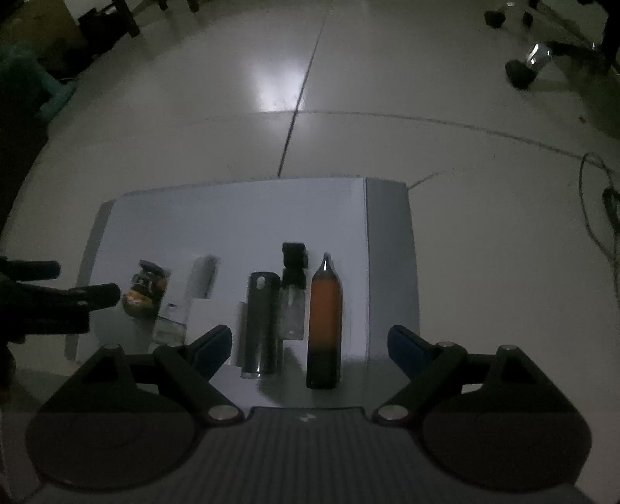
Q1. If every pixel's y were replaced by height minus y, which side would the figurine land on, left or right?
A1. Left

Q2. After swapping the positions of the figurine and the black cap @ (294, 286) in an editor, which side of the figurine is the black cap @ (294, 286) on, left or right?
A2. Left

